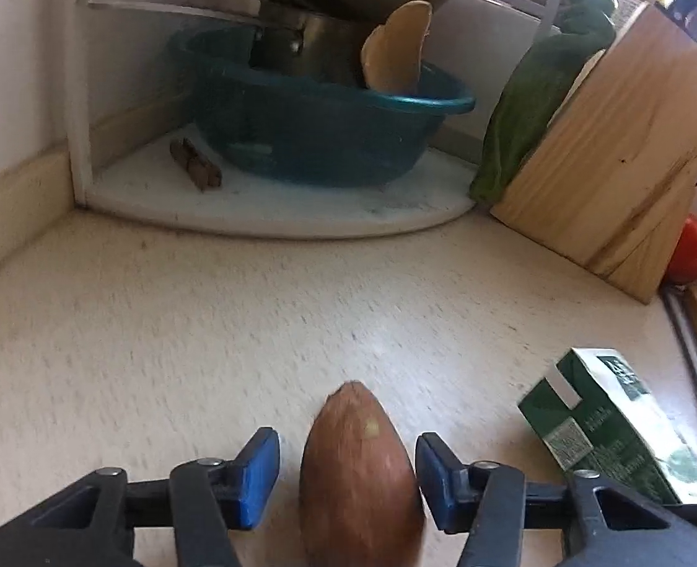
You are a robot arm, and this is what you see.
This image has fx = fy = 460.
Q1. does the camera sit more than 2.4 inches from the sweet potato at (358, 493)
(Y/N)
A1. Y

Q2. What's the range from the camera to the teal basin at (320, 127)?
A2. ~25.2 centimeters

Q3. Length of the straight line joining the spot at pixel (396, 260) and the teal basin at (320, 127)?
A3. ~8.9 centimeters

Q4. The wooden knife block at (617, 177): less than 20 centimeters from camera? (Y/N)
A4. N

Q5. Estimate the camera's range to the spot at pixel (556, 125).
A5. ~29.3 centimeters

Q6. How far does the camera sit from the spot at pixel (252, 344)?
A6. ~19.9 centimeters

